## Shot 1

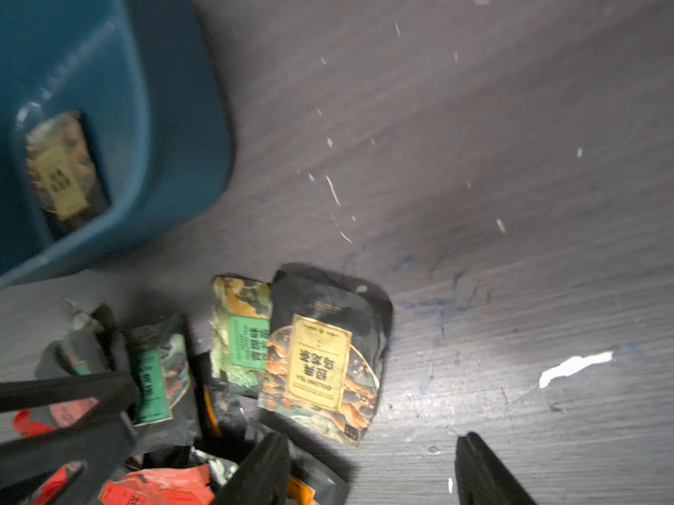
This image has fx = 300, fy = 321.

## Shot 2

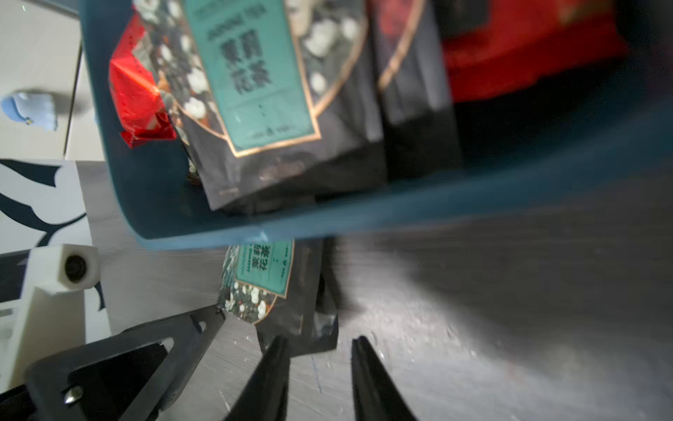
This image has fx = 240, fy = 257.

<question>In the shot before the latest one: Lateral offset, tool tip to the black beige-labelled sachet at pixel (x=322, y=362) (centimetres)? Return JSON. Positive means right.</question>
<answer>{"right_cm": -3.7}</answer>
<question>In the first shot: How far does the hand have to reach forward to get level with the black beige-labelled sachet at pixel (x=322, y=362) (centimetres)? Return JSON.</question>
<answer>{"estimate_cm": 8.0}</answer>
